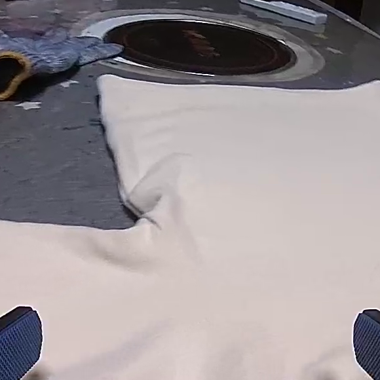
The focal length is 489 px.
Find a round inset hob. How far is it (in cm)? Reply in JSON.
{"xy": [202, 48], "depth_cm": 57.3}
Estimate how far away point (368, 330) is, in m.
0.127
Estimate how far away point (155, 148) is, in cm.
32.4
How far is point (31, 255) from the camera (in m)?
0.225
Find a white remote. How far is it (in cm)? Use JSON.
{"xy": [280, 8], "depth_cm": 77.1}
